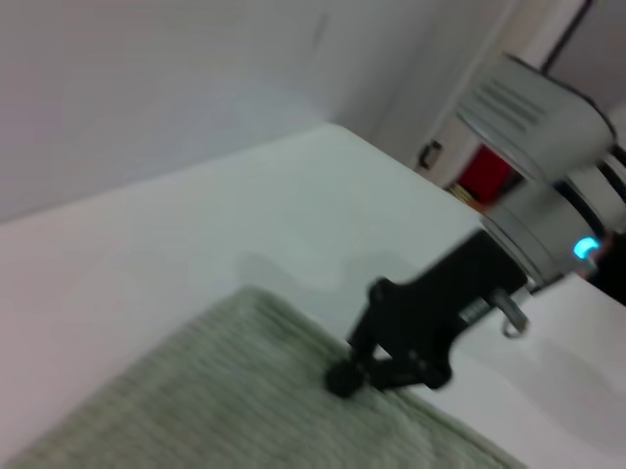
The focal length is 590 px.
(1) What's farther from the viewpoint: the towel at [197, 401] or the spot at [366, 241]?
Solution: The spot at [366, 241] is more distant.
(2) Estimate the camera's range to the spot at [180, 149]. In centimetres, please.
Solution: The camera is 56.3 cm from the spot at [180, 149].
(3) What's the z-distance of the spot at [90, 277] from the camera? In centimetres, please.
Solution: I'd say 40.6 cm.
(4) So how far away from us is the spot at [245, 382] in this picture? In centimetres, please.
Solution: Estimated at 37.7 cm.
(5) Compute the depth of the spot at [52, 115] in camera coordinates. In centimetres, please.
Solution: Around 40.8 cm.
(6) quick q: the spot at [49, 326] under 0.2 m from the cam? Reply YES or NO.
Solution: NO
